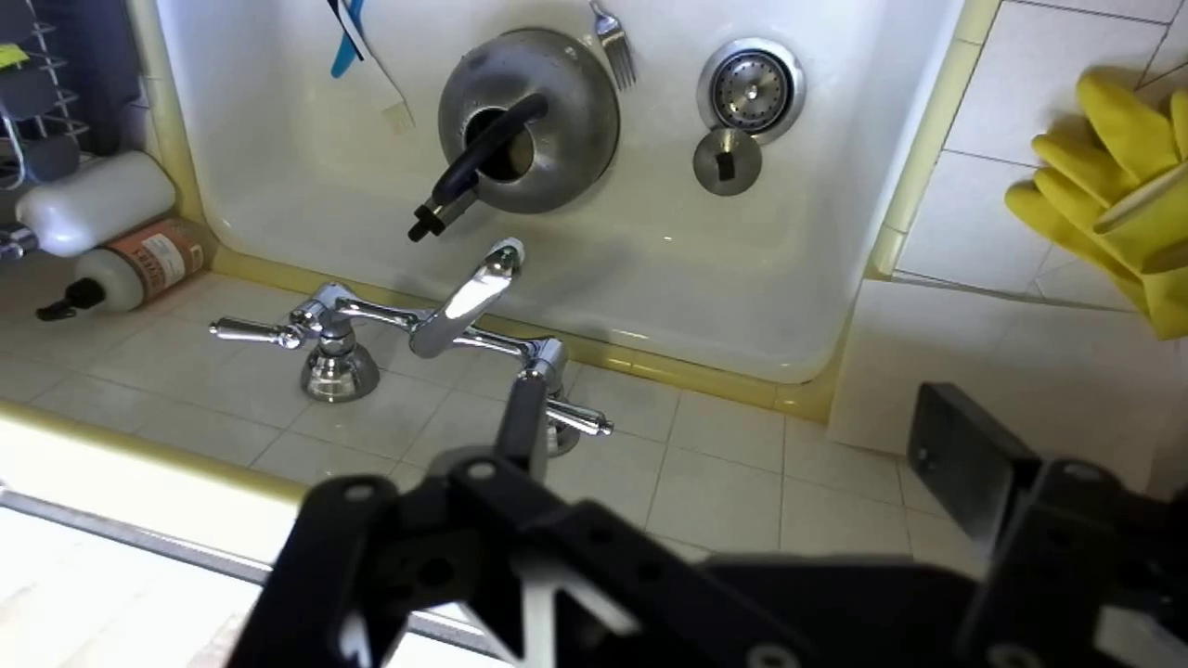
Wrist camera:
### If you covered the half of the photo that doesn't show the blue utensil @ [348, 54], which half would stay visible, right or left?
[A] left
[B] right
A

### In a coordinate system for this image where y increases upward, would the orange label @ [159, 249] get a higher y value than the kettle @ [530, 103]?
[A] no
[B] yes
A

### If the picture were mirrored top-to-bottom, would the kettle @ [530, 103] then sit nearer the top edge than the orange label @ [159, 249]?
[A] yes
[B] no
B

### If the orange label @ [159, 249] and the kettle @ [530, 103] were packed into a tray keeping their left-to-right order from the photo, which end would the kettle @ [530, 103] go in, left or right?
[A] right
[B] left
A

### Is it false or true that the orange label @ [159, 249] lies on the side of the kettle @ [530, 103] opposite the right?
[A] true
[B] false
A

